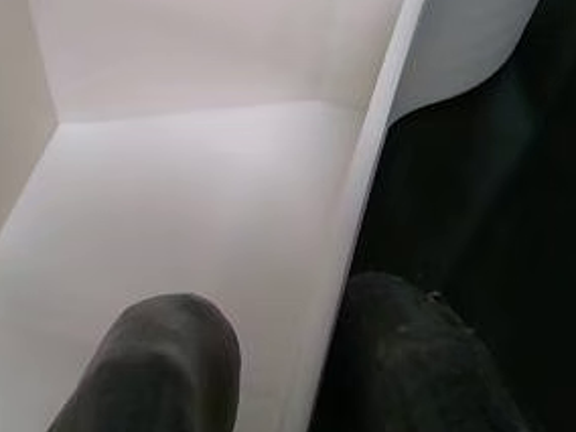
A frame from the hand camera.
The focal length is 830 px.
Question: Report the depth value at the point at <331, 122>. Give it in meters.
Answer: 0.154

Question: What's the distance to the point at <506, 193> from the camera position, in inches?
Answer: 5.9

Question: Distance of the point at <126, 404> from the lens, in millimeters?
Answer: 66

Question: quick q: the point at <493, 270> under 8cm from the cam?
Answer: No.

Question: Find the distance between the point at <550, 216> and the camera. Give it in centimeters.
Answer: 14.8

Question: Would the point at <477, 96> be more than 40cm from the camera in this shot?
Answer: No.

